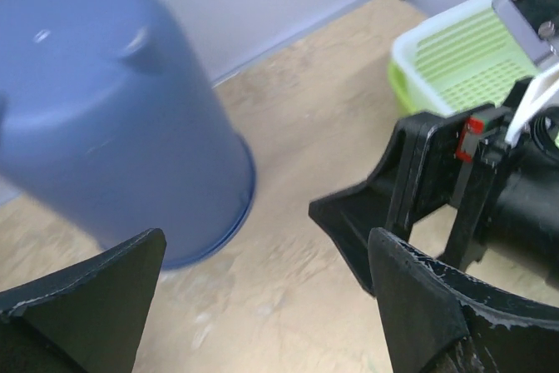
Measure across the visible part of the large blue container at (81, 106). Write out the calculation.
True size ~ 18.8 cm
Opposite edges: (38, 199), (168, 12)
Size in the image = sqrt((168 - 38)**2 + (199 - 12)**2) = 228 px
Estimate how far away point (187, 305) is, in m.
0.433
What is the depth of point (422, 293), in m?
0.092
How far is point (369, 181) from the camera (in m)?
0.180
